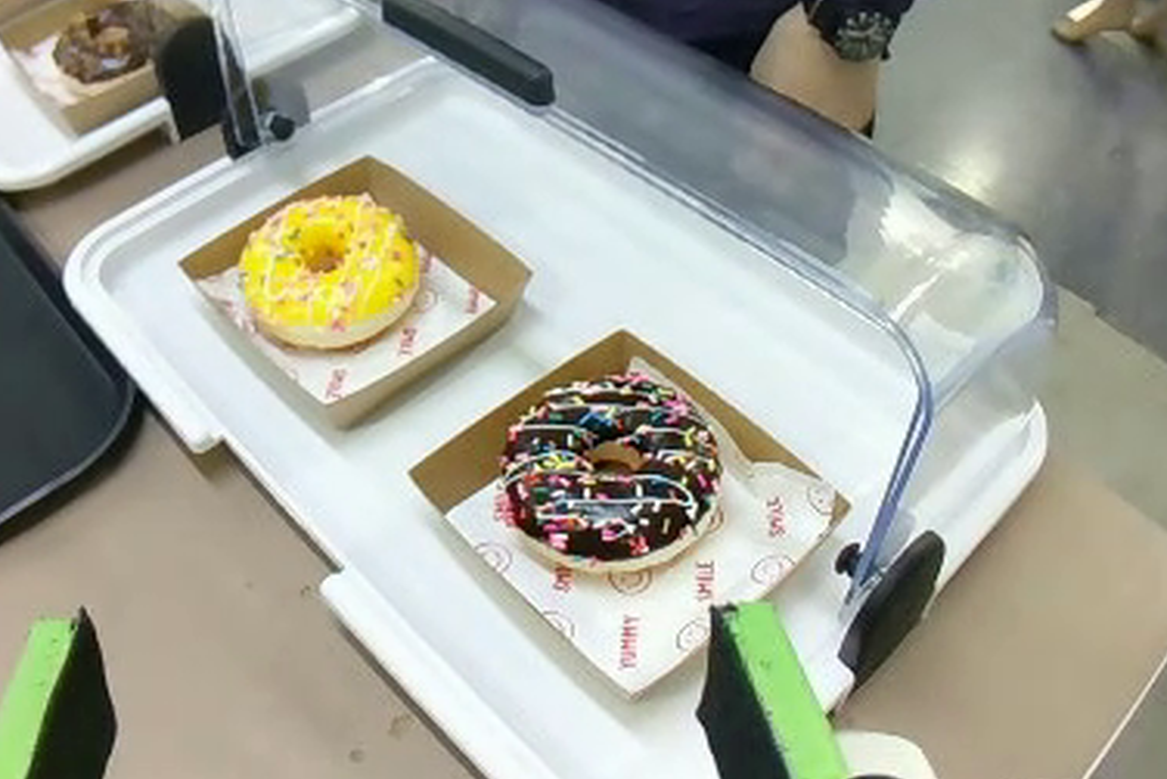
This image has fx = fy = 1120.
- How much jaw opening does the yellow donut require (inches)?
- 3.6 inches.
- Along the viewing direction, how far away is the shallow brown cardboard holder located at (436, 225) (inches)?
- 23.7 inches.
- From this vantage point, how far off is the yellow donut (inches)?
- 22.7 inches.
